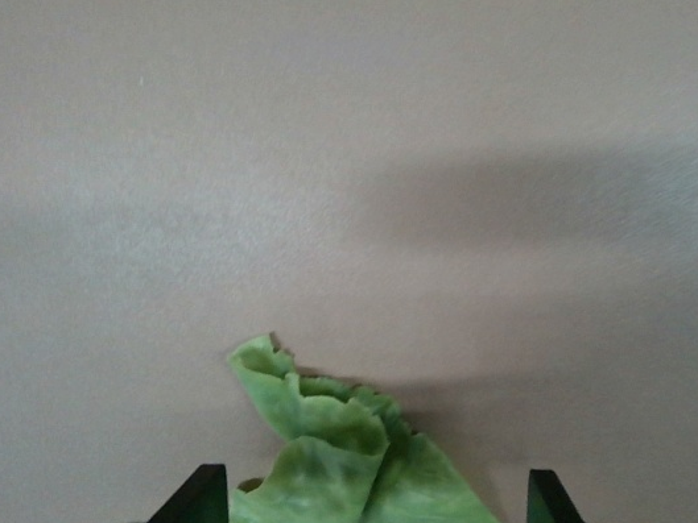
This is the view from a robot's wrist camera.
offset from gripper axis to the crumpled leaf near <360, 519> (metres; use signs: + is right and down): (-0.009, +0.026)
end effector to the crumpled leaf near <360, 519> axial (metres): 0.031
